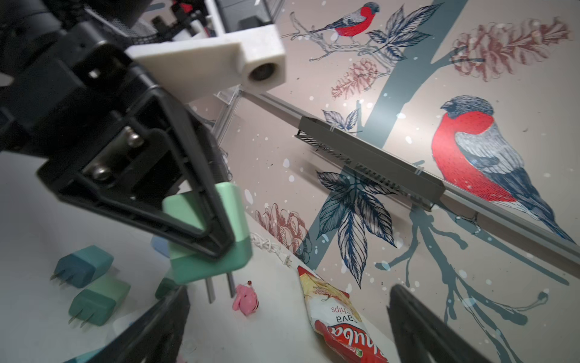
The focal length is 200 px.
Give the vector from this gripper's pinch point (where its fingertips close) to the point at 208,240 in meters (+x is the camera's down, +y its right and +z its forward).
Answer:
(-0.020, -0.041, 0.011)

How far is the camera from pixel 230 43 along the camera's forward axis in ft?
0.384

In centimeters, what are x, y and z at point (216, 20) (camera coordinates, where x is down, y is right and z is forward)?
(-8.7, -4.3, 12.0)

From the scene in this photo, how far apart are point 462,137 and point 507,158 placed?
109mm

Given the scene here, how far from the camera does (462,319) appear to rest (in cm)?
52.8

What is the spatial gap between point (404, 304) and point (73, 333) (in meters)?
0.350

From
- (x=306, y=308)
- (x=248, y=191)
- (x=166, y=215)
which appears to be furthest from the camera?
(x=248, y=191)

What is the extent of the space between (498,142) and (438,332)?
0.709 meters

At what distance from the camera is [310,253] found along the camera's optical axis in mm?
711

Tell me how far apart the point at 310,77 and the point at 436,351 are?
32.69 inches

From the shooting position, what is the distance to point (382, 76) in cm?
68.4

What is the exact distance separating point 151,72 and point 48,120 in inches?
1.96

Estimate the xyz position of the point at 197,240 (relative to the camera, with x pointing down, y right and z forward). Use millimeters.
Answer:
(30, -48, 105)

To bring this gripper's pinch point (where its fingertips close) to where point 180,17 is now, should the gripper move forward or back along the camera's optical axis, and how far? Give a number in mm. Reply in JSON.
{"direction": "forward", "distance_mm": 38}

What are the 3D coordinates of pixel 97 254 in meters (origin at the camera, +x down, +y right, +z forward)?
(0.106, -0.283, 0.299)

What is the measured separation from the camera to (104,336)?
0.244m

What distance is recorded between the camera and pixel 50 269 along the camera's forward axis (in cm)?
27.6

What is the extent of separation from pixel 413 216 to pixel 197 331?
59.8 cm

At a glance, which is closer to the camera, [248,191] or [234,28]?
[234,28]

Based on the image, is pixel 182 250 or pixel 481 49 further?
pixel 481 49

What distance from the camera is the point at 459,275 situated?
543 millimetres

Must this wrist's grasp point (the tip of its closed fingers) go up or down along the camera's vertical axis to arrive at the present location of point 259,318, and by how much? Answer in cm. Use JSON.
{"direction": "down", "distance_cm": 20.0}

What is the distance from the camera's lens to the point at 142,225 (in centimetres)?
9.9

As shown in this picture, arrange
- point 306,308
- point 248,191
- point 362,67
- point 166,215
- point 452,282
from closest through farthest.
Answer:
point 166,215 → point 306,308 → point 452,282 → point 362,67 → point 248,191

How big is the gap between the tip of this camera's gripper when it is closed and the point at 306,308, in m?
0.436

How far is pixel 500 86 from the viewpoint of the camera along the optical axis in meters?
0.551

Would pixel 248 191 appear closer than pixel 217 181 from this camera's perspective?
No
